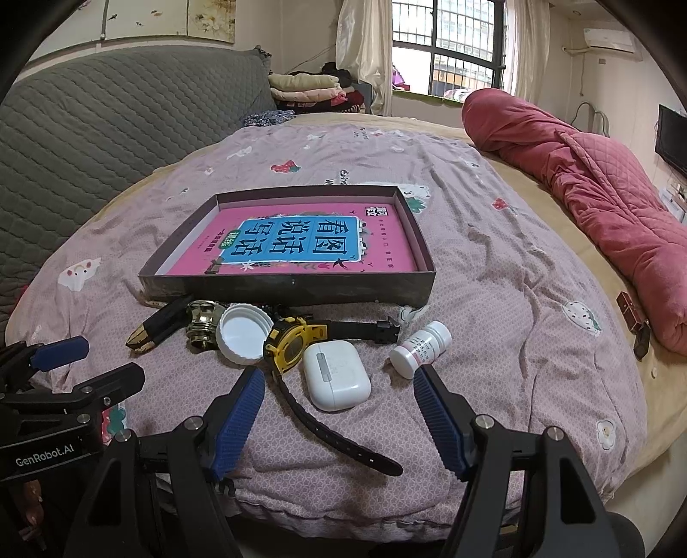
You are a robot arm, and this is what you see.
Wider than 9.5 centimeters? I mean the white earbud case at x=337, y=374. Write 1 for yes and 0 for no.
0
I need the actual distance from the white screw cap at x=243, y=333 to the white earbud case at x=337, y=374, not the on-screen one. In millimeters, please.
roughly 82 millimeters
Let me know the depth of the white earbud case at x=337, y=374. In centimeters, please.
Maybe 18.1 centimeters.
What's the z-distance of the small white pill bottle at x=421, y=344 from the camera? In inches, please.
About 7.3 inches from the camera.
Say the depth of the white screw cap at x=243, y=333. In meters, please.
The camera is 0.199 meters from the white screw cap at x=243, y=333.
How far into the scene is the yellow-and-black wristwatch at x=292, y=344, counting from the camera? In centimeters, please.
I'd estimate 19.6 centimeters.
